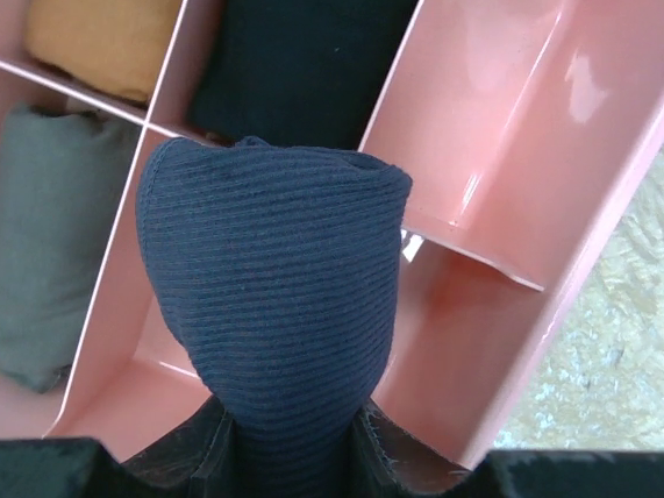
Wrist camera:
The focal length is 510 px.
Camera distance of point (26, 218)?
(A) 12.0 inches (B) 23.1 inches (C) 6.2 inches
(C)
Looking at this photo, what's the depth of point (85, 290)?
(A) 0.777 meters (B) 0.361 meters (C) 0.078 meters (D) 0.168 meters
(D)
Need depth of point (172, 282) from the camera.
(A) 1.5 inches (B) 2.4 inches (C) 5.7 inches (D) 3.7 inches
(D)
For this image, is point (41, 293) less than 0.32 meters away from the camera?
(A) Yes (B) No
(A)
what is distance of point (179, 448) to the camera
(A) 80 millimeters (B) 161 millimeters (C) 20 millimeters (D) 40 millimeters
(A)
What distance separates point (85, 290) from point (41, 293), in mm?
14 millimeters
